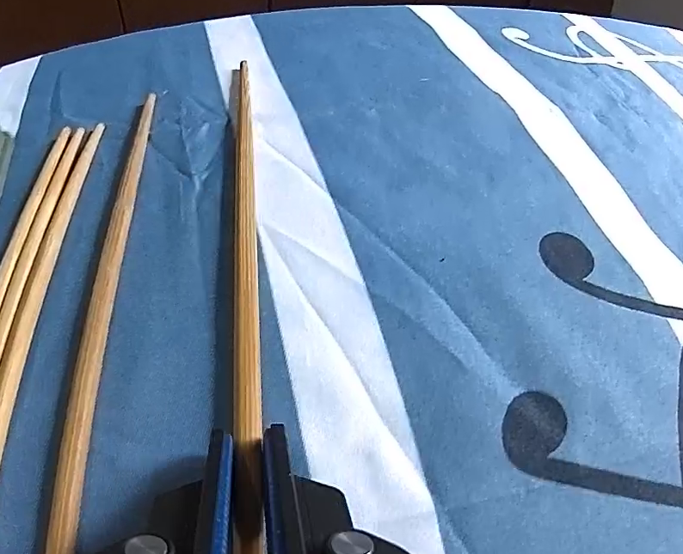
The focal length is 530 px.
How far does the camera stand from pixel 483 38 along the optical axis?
0.286 m

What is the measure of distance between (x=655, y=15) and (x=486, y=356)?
169.7 centimetres

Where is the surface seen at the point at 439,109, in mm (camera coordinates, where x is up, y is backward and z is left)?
(74, -226, -45)

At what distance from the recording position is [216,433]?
112 mm

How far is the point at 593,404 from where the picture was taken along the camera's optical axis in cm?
13.6

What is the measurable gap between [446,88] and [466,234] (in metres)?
0.098

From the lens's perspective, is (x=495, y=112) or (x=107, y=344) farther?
(x=495, y=112)

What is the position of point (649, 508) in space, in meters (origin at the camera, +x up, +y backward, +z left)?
(-0.059, -0.116, -0.086)

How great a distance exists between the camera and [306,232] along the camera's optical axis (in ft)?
0.564

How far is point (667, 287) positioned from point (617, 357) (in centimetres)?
4.5

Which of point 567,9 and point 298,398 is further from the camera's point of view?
point 567,9

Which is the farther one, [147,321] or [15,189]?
[15,189]

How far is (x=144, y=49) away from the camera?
0.258m

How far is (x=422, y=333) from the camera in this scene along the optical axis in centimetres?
14.8

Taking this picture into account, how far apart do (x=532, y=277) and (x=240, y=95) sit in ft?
0.469

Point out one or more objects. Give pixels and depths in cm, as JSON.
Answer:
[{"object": "table", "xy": [422, 270], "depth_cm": 16.4}]

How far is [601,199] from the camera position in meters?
0.196

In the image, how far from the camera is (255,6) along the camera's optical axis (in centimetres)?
121.2
